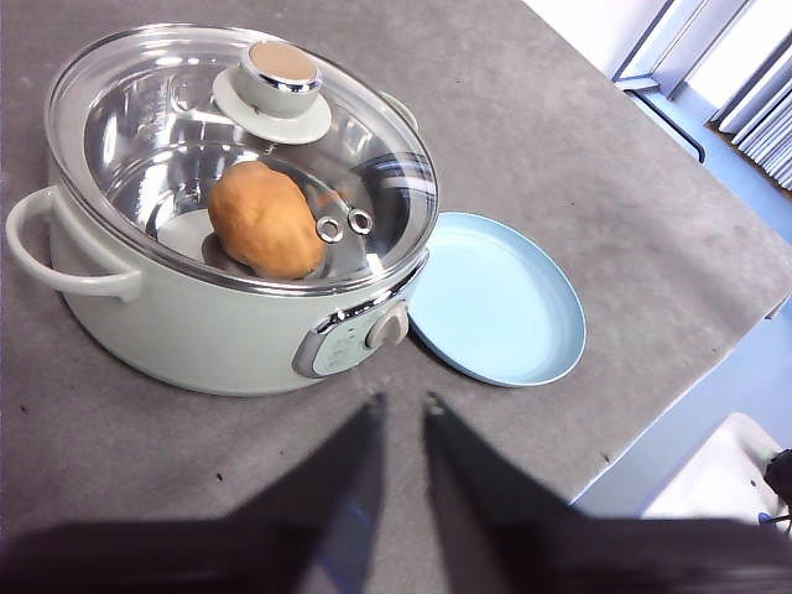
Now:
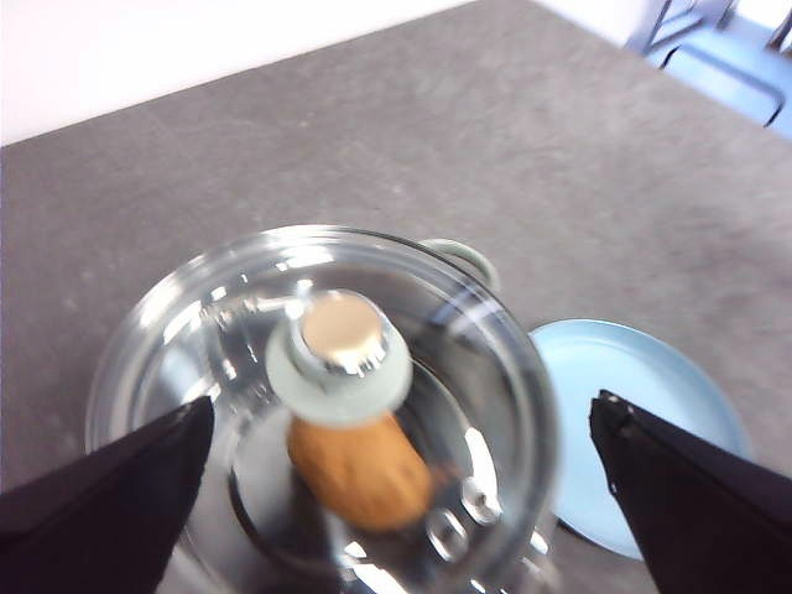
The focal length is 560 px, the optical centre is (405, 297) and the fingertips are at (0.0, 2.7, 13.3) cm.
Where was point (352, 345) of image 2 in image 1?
[287, 77]
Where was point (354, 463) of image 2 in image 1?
[265, 208]
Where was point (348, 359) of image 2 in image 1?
[282, 80]
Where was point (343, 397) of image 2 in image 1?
[270, 119]
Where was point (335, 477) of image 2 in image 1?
[246, 215]
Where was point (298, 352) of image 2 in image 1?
[244, 66]
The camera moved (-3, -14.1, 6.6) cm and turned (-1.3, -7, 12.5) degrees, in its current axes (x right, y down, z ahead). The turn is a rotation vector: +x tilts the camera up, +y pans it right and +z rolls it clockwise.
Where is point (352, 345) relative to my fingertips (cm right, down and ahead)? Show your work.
Match in image 1: (287, 77)
Lens distortion: small
Corrected for the turn = (287, 77) rotated by (1.3, 7, -12.5) degrees = (311, 91)
Shift in y = 91 − 345 = -254 px
Pixels from centre = 91 − 297 = -206 px
Depth = (focal length × move down − pixels from centre × move ahead) / shift = (560 × (-14.1) − (-206) × 6.6) / (-254) = (-7896 − (-1359.6)) / (-254) = -6536.4 / (-254) = 25.7 cm
Right of the camera = (x − centre x) × depth / focal length = (352 − 405) × 25.7 / 560 = -2.4 cm
Down from the camera = (y − centre y) × depth / focal length = (345 − 297) × 25.7 / 560 = 2.2 cm
From the fingertips = (right, down, depth) − fingertips = (-2.4, 2.2, 25.7) − (0.0, 2.7, 13.3) = (-2.4, -0.5, 12.4) cm
Would the fingertips close on that exact spot? no
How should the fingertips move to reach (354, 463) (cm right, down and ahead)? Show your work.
Match in image 1: (265, 208)
Lens distortion: small
Corrected for the turn = (265, 208) rotated by (1.3, 7, -12.5) degrees = (318, 222)
Shift in y = 222 − 463 = -241 px
Pixels from centre = 222 − 297 = -75 px
Depth = (focal length × move down − pixels from centre × move ahead) / shift = (560 × (-14.1) − (-75) × 6.6) / (-241) = (-7896 − (-495)) / (-241) = -7401 / (-241) = 30.7 cm
Right of the camera = (x − centre x) × depth / focal length = (354 − 405) × 30.7 / 560 = -2.8 cm
Down from the camera = (y − centre y) × depth / focal length = (463 − 297) × 30.7 / 560 = 9.1 cm
From the fingertips = (right, down, depth) − fingertips = (-2.8, 9.1, 30.7) − (0.0, 2.7, 13.3) = (-2.8, 6.4, 17.4) cm
Would the fingertips close on that exact spot? no
